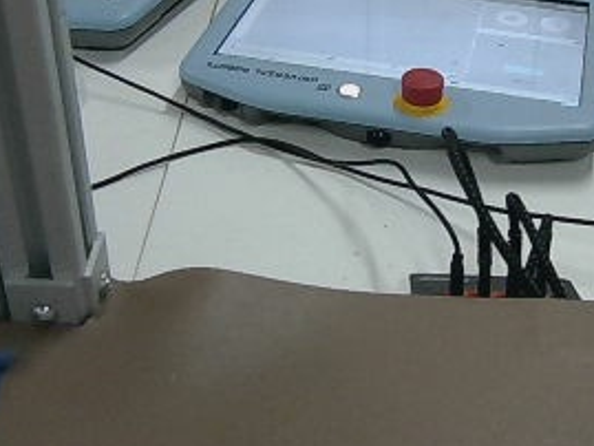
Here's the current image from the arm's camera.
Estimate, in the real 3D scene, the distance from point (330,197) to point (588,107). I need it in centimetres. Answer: 18.9 cm.
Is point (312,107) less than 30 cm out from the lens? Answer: No.
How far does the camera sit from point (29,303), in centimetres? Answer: 41.3 cm.
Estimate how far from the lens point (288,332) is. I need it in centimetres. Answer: 42.0 cm.
